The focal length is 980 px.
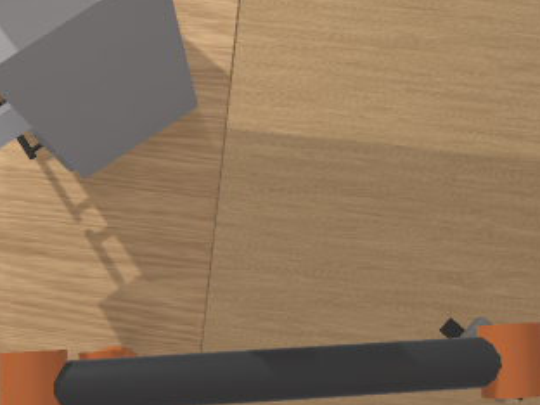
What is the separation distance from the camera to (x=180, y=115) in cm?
149.3

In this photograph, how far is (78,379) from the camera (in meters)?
0.893

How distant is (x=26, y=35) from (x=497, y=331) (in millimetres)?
533

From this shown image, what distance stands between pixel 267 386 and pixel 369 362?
0.100m

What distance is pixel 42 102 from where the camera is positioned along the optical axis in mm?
1096

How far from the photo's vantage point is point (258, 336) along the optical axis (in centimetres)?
223.5

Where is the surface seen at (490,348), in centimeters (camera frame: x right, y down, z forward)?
(21.4, 14.2, 95.4)

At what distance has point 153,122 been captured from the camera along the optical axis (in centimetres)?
143.5

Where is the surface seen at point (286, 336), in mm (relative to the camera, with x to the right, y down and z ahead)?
(38, 306, 2236)

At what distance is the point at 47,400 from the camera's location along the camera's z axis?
2.893 ft

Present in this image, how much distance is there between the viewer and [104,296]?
4.804ft

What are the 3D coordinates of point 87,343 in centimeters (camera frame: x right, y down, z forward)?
(-27.2, 21.0, 145.3)

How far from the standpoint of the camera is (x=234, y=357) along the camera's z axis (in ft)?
3.032

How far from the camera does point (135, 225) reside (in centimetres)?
148.1
